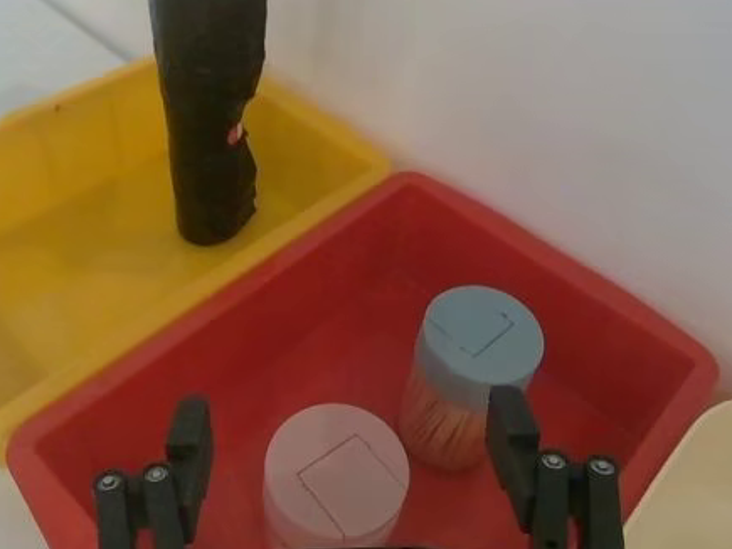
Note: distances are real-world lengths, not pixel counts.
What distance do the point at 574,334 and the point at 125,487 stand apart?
9.66 inches

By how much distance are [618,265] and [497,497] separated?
124mm

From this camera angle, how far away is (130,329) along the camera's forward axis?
10.51 inches

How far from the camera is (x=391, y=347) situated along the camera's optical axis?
36.3 cm

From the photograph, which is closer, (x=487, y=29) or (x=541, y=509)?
(x=541, y=509)

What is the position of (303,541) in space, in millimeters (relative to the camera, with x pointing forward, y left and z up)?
(217, 20, -87)

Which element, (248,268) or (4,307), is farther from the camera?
(4,307)

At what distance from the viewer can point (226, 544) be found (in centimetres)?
28.3

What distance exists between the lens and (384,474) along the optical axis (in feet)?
0.742

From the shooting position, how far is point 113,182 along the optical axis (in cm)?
42.0

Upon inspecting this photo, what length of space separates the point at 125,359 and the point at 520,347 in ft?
0.516

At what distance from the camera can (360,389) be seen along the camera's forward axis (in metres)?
0.343

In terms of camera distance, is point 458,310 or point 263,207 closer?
point 458,310

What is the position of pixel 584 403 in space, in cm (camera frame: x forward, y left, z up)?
(35.0, -11.2, -6.6)

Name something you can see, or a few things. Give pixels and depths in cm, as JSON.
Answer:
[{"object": "pink-lidded jar", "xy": [335, 489], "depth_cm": 22.0}, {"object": "blue-lidded jar", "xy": [473, 376], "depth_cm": 25.9}]

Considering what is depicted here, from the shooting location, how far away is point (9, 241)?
0.377 meters

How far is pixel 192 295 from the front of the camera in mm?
284

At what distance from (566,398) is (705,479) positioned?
0.071 meters
